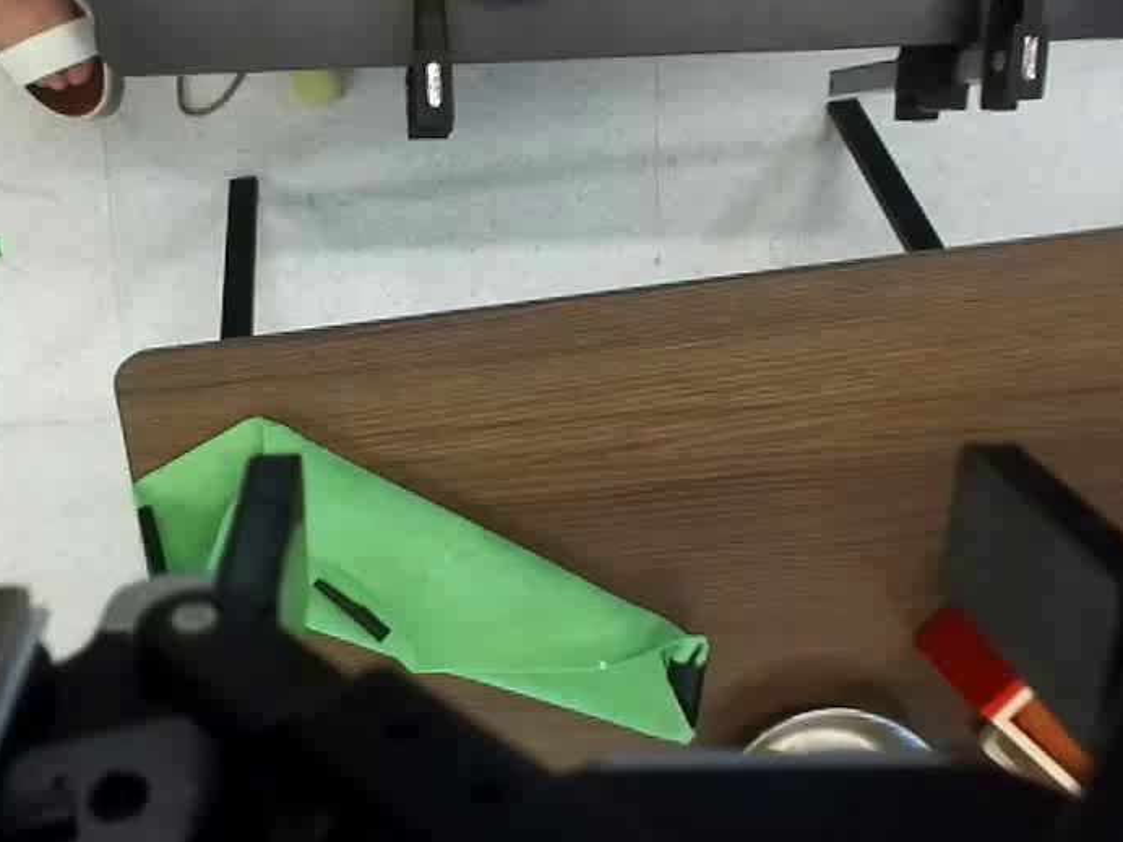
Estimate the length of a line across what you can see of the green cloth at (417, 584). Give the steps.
Real span ≈ 32.3 cm
Opposite edges: (161, 469), (677, 702)
Span in pixels = √((677 − 161)² + (702 − 469)²) = 566 px
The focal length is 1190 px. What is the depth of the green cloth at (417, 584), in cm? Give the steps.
Depth = focal length × real span / span in pixels = 1190 × 32.3 / 566 = 67.9 cm
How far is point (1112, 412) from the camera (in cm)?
65.9
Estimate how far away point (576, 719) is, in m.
0.706
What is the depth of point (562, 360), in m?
0.661
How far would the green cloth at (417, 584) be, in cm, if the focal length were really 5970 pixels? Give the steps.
Depth = focal length × real span / span in pixels = 5970 × 32.3 / 566 = 340.7 cm
